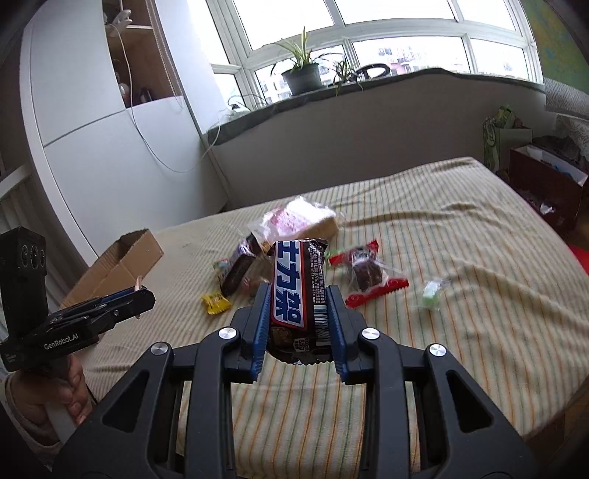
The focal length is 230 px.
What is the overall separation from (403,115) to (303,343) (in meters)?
0.781

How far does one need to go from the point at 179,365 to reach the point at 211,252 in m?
0.315

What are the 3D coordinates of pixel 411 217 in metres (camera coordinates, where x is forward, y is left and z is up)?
(0.267, -0.151, 0.019)

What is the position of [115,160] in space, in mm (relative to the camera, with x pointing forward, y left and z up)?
(457, 500, 201)

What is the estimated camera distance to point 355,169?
772mm

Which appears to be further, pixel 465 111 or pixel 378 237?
pixel 465 111

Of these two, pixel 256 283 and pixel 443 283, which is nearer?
pixel 443 283

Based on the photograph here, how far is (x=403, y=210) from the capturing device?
0.910 feet

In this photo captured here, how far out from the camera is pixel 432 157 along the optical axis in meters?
0.681

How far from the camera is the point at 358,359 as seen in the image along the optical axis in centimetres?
6.9

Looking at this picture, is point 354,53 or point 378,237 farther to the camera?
point 354,53

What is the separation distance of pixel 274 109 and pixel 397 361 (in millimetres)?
815

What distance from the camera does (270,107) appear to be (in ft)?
2.329

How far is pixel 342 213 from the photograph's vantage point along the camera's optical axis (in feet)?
1.075

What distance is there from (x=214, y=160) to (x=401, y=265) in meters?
0.865

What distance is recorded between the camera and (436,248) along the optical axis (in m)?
0.210

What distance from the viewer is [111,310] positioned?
122 mm
